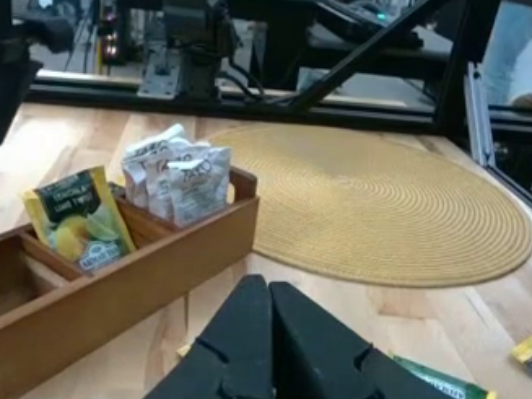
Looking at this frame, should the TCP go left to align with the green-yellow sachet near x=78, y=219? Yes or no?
yes
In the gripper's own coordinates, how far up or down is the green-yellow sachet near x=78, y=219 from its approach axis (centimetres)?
For the arm to point straight at the green-yellow sachet near x=78, y=219, its up/down shift in the gripper frame is 6.9 centimetres down.
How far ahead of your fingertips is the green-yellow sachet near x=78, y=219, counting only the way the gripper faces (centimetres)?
Along where the gripper points, the separation between its tips and the green-yellow sachet near x=78, y=219 is 23.1 centimetres.
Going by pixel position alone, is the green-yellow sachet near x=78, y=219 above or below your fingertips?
The green-yellow sachet near x=78, y=219 appears above the fingertips in the shot.
